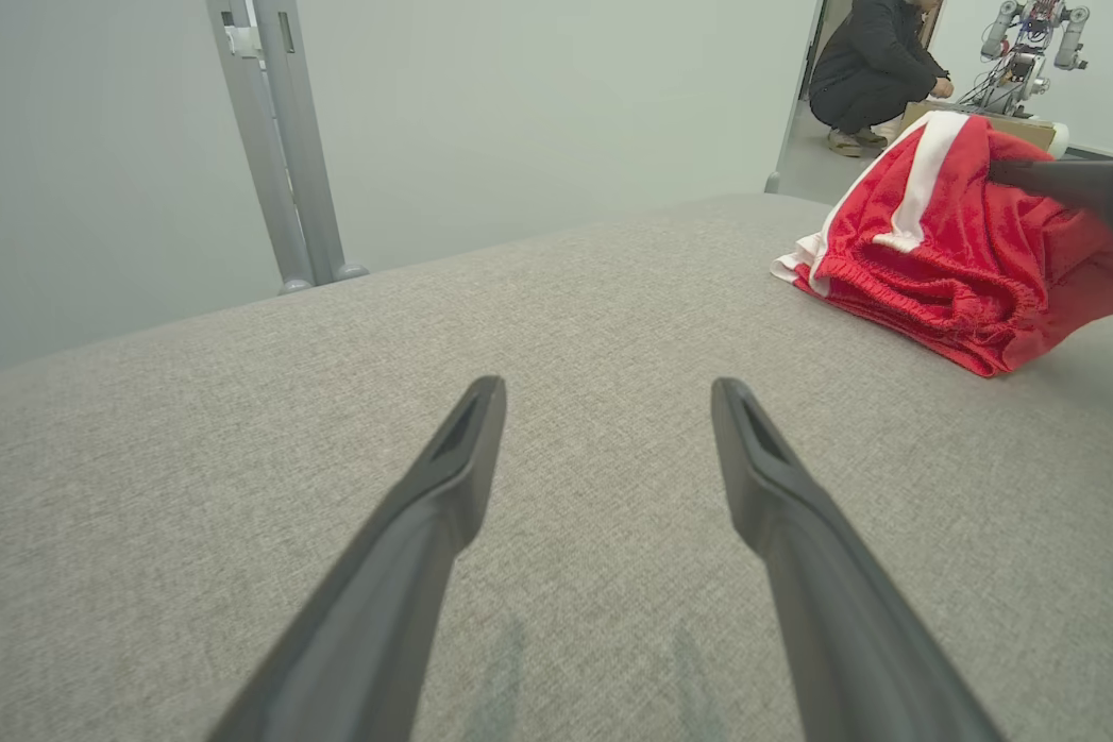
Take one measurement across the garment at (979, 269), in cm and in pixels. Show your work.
True size ≈ 14.9 cm
Edge pixels: (865, 170), (1061, 340)
Size in pixels = √((1061 - 865)² + (340 - 170)²) = 259 px
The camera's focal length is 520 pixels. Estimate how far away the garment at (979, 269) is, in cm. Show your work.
Depth = focal length × true size / size in pixels = 520 × 14.9 / 259 = 29.9 cm
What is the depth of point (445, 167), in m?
0.66
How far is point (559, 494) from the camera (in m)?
0.18
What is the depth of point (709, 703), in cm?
13.3
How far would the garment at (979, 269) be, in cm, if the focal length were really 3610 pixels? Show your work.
Depth = focal length × true size / size in pixels = 3610 × 14.9 / 259 = 207.7 cm
